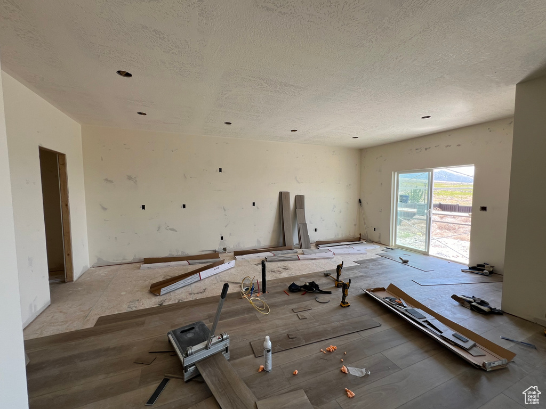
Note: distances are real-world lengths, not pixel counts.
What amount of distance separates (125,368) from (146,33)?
2807mm

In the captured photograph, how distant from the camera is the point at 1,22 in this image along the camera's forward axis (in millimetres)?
1603

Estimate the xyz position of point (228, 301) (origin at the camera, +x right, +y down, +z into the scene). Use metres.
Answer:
(-0.62, 1.36, 3.04)

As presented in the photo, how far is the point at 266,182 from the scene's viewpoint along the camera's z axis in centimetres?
574

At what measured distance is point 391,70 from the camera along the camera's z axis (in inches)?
89.3

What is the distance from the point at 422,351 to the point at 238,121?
4046mm

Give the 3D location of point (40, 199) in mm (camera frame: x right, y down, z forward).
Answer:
(-3027, -59, 2842)

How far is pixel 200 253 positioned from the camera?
5.12 meters

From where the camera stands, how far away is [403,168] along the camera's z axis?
5.62 metres

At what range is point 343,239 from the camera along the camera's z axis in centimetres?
658

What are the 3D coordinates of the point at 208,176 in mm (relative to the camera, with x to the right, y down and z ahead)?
(-1534, -663, 5160)

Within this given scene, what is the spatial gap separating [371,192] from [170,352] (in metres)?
6.19

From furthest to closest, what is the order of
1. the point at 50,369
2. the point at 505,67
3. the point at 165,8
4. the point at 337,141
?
the point at 337,141
the point at 505,67
the point at 50,369
the point at 165,8

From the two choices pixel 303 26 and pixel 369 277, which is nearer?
pixel 303 26

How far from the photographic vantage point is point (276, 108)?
3375 mm

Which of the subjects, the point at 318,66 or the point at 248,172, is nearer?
the point at 318,66

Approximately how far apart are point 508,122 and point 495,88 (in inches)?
69.5

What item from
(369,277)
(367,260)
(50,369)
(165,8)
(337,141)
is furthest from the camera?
(337,141)

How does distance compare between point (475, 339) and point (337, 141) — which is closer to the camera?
point (475, 339)

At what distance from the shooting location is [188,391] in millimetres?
1688

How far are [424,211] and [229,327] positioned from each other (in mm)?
5147

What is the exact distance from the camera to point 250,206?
560 cm

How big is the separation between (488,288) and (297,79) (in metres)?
4.22
